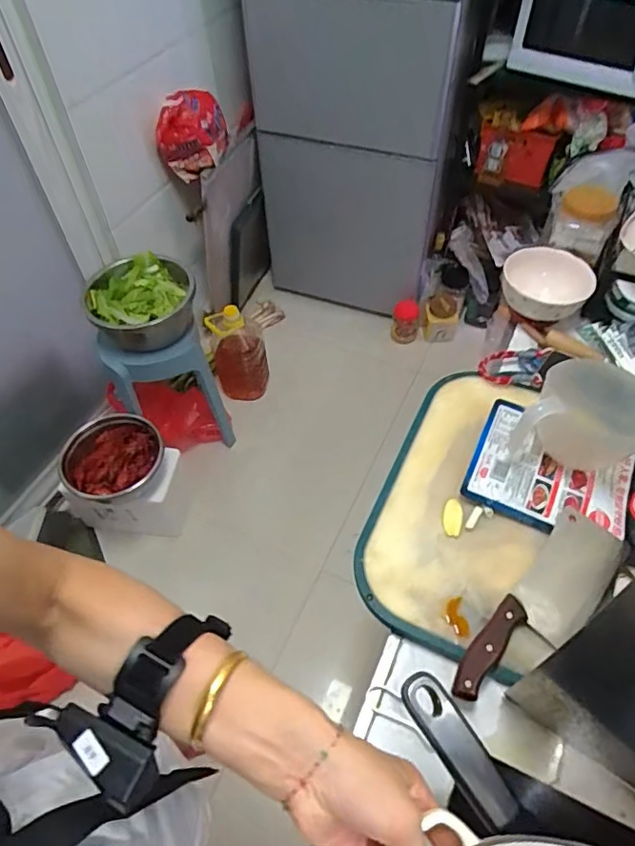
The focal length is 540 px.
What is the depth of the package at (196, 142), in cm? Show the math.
Opposite edges: (190, 89), (190, 183)
True size ≈ 24.3 cm
Size in the image = 183 − 89 = 94 px
Distance from the camera = focal length × true size / size in the image = 540 × 24.3 / 94 = 139.6 cm
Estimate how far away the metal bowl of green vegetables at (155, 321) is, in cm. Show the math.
Opposite edges: (83, 299), (193, 299)
True size ≈ 26.8 cm
Size in the image = 193 − 83 = 110 px
Distance from the camera = focal length × true size / size in the image = 540 × 26.8 / 110 = 131.6 cm
